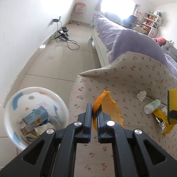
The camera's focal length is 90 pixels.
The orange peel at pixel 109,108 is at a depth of 133 mm.
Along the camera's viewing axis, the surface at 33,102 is 265 mm out.
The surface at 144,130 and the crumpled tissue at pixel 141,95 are 137 mm apart.
